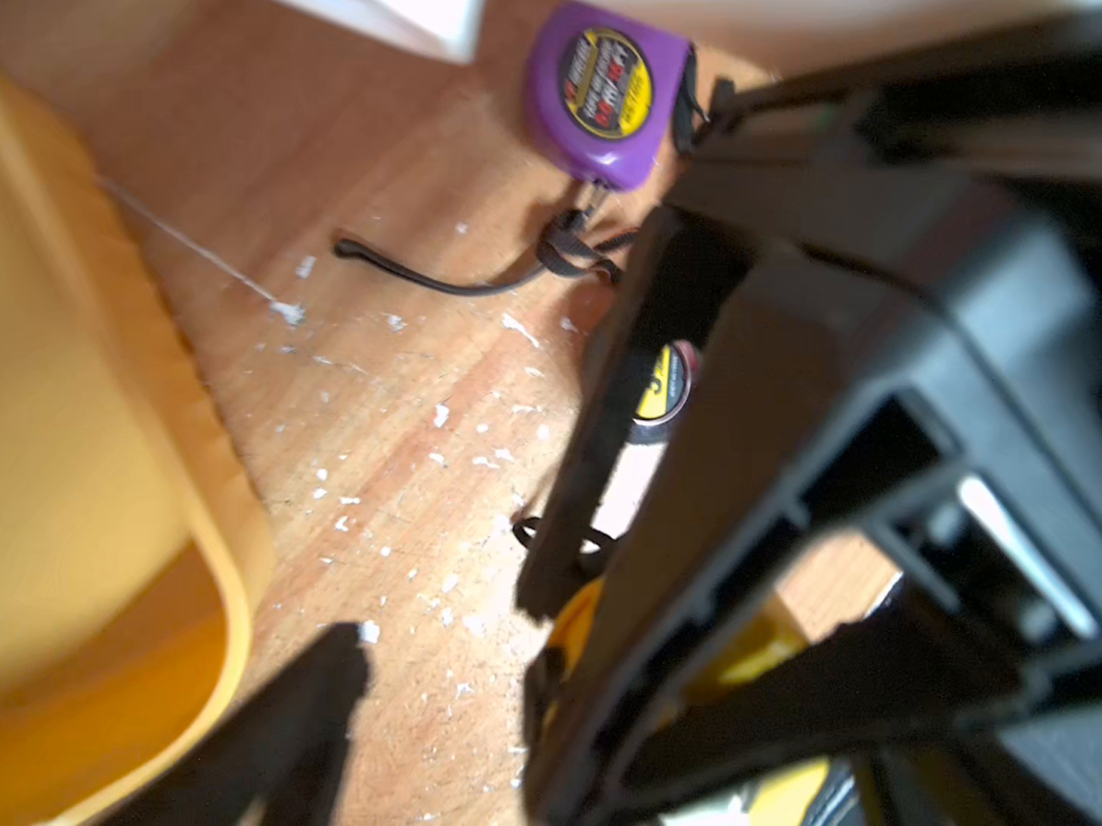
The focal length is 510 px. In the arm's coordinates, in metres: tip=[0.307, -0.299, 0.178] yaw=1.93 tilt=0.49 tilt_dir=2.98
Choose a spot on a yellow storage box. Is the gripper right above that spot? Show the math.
Yellow storage box: at (66, 540)
Spot straight below the gripper: (502, 458)
Offset right in the picture: about -0.176 m
Offset up in the picture: about -0.022 m
Picture right, in the arm's axes = (cos(yaw), sin(yaw)) = (cos(1.93), sin(1.93)) = (-0.352, 0.936)
Picture up, in the arm's axes = (-sin(yaw), cos(yaw)) = (-0.936, -0.352)
Move = offset right * picture right + offset up * picture up = -0.176 * (-0.352, 0.936) + (-0.022) * (-0.936, -0.352) = (0.083, -0.157) m
New position = tip + move = (0.307, -0.299) + (0.083, -0.157) = (0.390, -0.456) m
Length of the move = sqrt(0.083^2 + (-0.157)^2) = 0.178 m
Lined up (within 0.02 m)? 0.178 >= 0.02, so no
